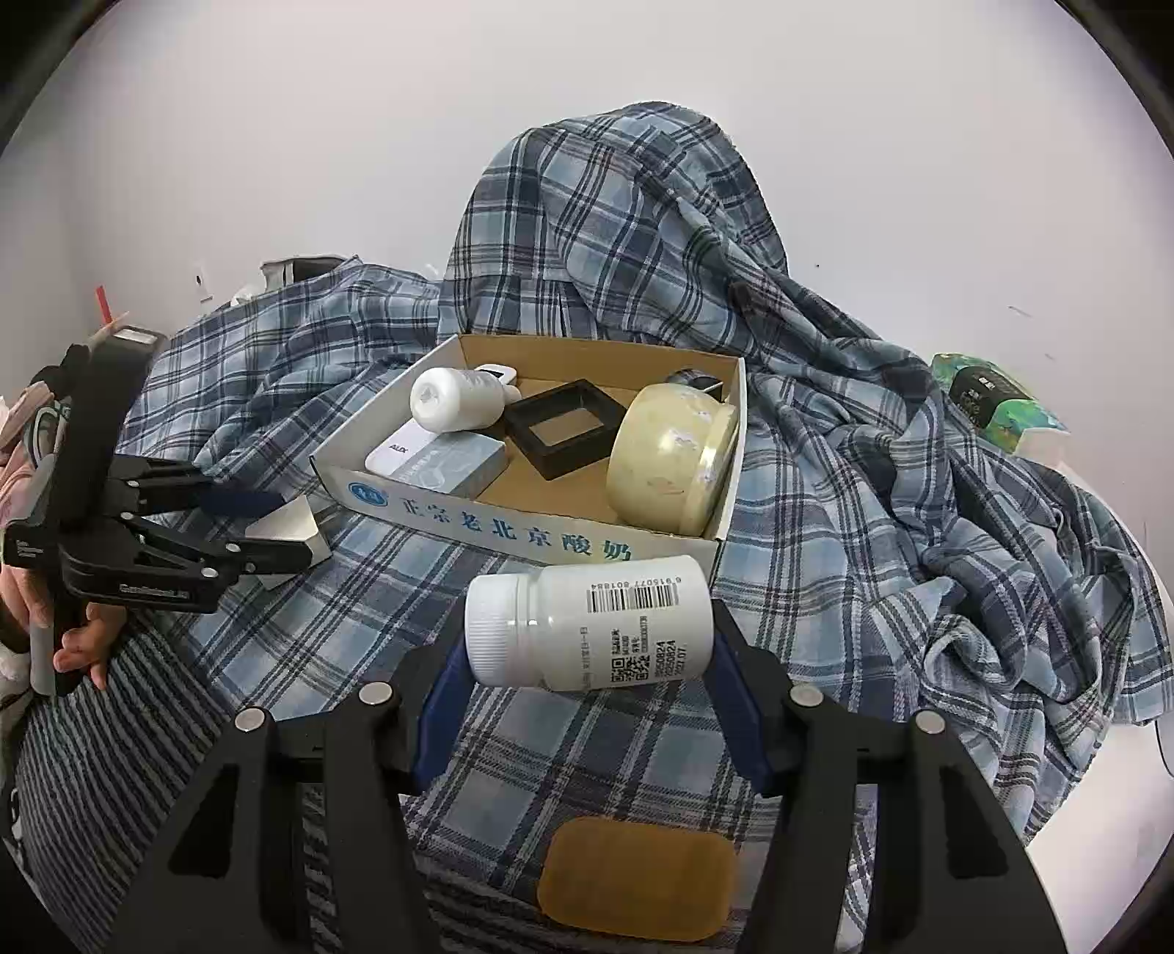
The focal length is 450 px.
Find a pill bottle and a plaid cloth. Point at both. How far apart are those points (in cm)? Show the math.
Pill bottle: at (593, 624), depth: about 9.7 cm
Plaid cloth: at (894, 558), depth: about 19.9 cm
Gap in the image plane: about 16.4 cm
Depth gap = 19.9 - 9.7 = 10.2 cm
Straight-line distance = sqrt(gap in the image plane^2 + depth gap^2) = sqrt(16.4^2 + 10.2^2) = 19.3 cm
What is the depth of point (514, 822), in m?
0.127
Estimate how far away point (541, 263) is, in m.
0.315
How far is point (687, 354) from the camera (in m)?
0.309
